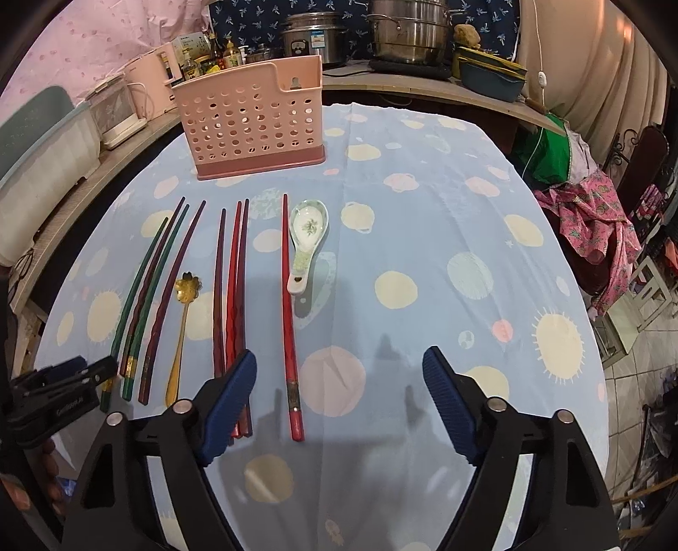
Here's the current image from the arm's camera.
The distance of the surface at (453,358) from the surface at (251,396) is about fourteen centimetres.
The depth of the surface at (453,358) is seventeen centimetres.
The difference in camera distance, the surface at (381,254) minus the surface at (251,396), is six centimetres.
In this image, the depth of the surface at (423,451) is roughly thirteen centimetres.
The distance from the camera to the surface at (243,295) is twenty-one centimetres.
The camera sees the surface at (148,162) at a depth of forty-three centimetres.
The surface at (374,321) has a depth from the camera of nineteen centimetres.
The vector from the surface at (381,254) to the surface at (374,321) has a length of six centimetres.
